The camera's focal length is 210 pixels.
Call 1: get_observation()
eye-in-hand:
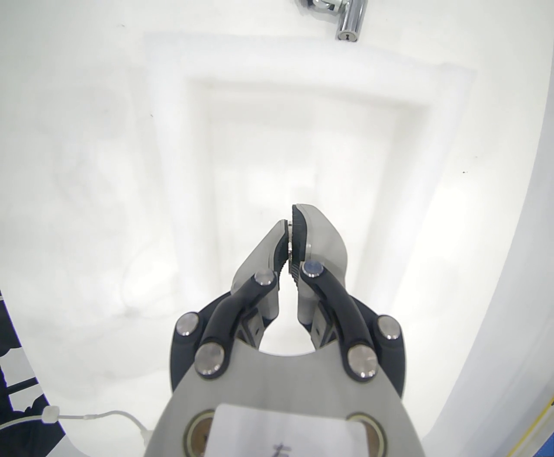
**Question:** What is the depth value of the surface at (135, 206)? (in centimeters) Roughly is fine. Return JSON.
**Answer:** {"result_cm": 19}

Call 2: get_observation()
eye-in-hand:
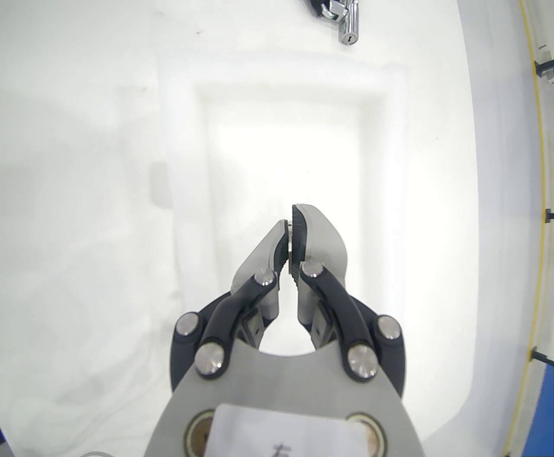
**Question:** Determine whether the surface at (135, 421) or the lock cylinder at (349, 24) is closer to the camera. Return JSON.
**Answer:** {"result": "surface at (135, 421)"}

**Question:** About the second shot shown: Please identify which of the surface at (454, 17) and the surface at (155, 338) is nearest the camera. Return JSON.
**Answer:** {"result": "surface at (155, 338)"}

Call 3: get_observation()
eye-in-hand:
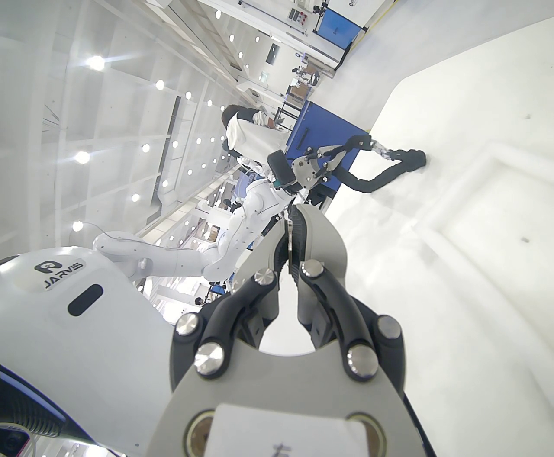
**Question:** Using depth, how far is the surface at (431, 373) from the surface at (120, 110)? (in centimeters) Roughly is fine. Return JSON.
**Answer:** {"result_cm": 581}

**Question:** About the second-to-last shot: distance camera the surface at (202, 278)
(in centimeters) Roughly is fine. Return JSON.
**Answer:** {"result_cm": 18}

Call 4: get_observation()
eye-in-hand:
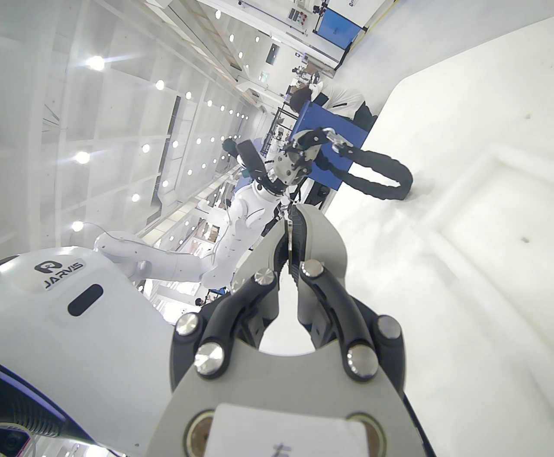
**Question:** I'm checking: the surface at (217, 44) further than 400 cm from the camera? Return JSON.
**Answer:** {"result": true}

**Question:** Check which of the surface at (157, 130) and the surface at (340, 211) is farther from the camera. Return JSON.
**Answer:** {"result": "surface at (157, 130)"}

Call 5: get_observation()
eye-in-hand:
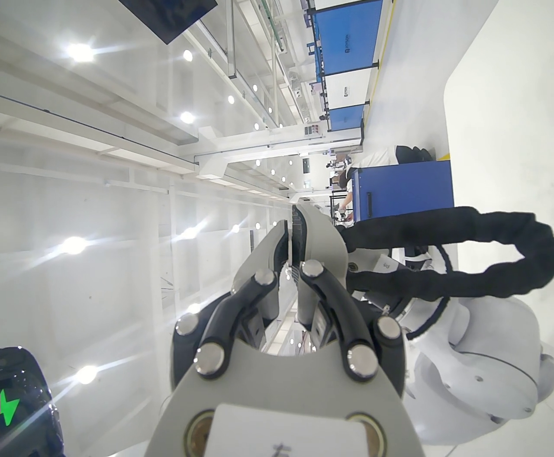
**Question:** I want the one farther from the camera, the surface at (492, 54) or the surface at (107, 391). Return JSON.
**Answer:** {"result": "surface at (107, 391)"}

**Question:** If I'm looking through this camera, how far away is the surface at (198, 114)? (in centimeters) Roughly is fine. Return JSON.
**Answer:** {"result_cm": 556}

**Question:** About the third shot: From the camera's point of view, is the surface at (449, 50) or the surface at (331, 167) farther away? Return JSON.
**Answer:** {"result": "surface at (449, 50)"}

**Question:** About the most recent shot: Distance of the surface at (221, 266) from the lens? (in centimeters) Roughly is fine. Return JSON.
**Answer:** {"result_cm": 632}

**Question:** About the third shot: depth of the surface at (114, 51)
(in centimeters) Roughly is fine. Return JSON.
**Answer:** {"result_cm": 351}

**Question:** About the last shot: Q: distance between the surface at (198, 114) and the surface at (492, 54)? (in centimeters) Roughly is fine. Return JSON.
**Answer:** {"result_cm": 638}

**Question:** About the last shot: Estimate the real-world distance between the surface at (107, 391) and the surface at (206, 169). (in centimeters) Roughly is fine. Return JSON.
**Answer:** {"result_cm": 542}

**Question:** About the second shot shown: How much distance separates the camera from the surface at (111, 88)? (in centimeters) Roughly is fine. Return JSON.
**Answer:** {"result_cm": 15}

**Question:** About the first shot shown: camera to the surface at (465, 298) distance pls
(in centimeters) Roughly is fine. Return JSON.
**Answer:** {"result_cm": 25}

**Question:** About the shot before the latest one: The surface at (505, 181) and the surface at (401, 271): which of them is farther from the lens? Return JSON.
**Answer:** {"result": "surface at (401, 271)"}

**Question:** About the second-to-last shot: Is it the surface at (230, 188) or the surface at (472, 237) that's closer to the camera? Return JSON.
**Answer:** {"result": "surface at (472, 237)"}

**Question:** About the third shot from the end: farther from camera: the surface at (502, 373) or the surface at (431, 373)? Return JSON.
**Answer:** {"result": "surface at (431, 373)"}

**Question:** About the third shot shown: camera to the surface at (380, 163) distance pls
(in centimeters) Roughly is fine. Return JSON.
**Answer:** {"result_cm": 58}

